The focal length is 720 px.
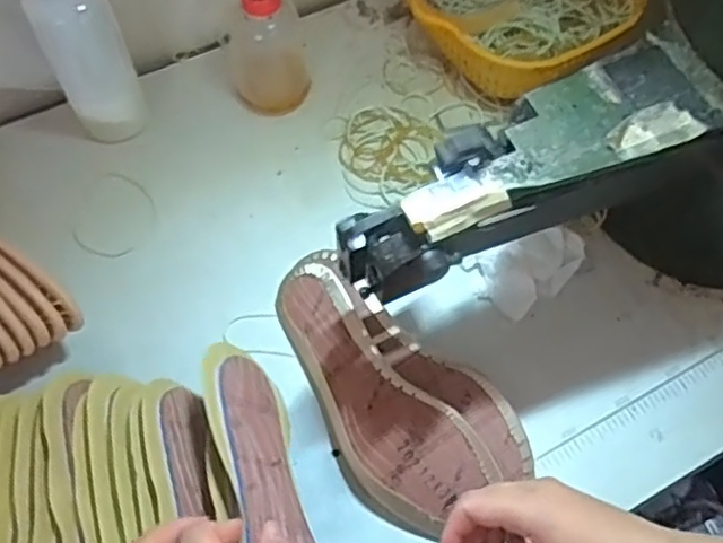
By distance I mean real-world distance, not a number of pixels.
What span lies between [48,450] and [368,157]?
0.336m

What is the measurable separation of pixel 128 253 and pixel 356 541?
0.286 m

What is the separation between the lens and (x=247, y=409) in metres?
0.472

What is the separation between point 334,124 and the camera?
63.4 cm

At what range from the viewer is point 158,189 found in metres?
0.605

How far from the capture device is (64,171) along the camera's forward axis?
1.997 ft

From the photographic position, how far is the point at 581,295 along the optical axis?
22.41 inches

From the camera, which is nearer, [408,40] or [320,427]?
[320,427]

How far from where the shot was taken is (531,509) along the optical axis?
0.394 metres

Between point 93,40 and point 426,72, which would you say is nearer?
point 93,40

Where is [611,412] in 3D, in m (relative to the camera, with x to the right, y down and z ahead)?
(0.189, 0.107, 0.531)

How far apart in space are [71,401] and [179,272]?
140 millimetres

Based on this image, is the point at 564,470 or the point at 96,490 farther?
the point at 564,470

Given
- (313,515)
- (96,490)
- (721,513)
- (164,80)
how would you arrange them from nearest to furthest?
(96,490) < (313,515) < (721,513) < (164,80)

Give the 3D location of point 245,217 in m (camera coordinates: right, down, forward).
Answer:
(-0.095, -0.044, 0.602)

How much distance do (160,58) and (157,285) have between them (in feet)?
0.728

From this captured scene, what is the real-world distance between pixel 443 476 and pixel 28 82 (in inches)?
18.12

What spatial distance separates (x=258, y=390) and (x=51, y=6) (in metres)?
0.297

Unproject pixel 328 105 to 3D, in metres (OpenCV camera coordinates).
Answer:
(-0.029, -0.147, 0.646)

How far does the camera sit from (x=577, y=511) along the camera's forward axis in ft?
1.276

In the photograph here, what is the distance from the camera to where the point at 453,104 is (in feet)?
2.140

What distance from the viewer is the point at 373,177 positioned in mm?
617

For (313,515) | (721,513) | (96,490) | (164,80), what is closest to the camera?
(96,490)
